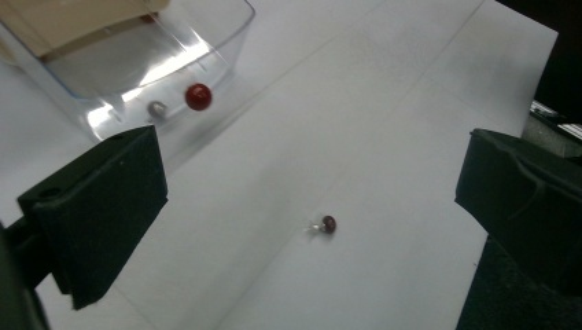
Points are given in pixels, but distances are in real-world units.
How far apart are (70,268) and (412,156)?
22.9 cm

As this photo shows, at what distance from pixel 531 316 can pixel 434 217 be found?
3.03 inches

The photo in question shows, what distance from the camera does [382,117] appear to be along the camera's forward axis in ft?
0.825

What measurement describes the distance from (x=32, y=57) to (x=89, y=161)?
0.116 meters

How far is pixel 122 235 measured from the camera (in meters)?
0.067

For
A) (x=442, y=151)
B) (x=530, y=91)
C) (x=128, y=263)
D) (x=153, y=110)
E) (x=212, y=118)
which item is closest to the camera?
(x=128, y=263)

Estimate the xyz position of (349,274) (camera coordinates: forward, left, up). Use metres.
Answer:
(0.175, -0.035, -0.065)

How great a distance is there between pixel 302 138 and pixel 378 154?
0.198 ft

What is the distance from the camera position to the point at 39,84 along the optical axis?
0.191 m

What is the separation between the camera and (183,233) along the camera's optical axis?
16.8 centimetres

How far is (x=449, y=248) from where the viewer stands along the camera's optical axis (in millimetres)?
199

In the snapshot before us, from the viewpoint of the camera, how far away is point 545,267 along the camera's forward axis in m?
0.060

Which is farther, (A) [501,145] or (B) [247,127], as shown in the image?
(B) [247,127]

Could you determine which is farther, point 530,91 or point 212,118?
point 530,91

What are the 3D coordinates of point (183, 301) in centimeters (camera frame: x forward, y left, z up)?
(15.0, 5.4, -7.0)

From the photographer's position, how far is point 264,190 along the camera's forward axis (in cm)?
19.2

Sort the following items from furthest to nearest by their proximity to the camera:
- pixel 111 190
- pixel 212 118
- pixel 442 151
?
pixel 442 151
pixel 212 118
pixel 111 190

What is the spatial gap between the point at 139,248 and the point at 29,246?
0.386ft

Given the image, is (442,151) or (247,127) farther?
(442,151)

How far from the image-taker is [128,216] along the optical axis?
69mm

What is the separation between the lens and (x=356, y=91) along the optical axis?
26.2 centimetres

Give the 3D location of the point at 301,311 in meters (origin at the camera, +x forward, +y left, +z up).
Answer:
(0.158, -0.006, -0.078)

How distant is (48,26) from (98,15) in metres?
0.033
